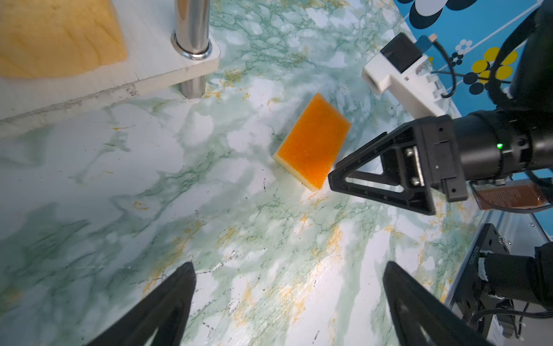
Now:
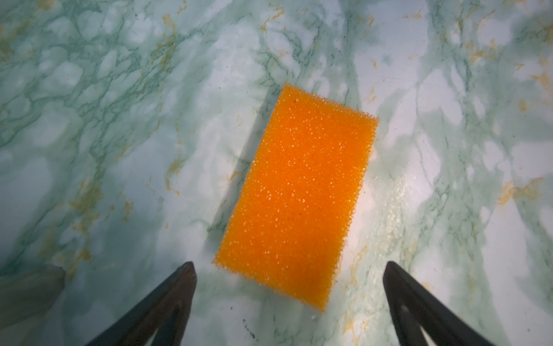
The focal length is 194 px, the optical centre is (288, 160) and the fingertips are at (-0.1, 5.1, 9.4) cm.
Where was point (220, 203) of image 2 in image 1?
[283, 129]
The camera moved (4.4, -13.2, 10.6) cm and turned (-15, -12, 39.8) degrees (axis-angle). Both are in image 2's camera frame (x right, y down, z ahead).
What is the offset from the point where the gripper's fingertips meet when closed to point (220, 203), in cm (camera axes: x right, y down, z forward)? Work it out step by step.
In image 1: (283, 129)
Lens distortion: small
Without the rotation = (283, 129) rotated by (15, 12, -39.8) degrees = (284, 75)
Parallax in y = 75 - 203 = -128 px
Pixels from centre = 75 - 160 = -85 px
Depth = (focal length * move down - pixels from centre * move ahead) / parallax = (194 * (-13.2) - (-85) * 10.6) / (-128) = (-2560.8 - (-901)) / (-128) = -1659.8 / (-128) = 13.0 cm
Right of the camera: about -4.6 cm
Down from the camera: about 2.7 cm
Offset = (right, down, depth) - fingertips = (-4.6, 2.7, 13.0) - (-0.1, 5.1, 9.4) = (-4.5, -2.4, 3.6) cm
Would closing now pinch that exact spot? no
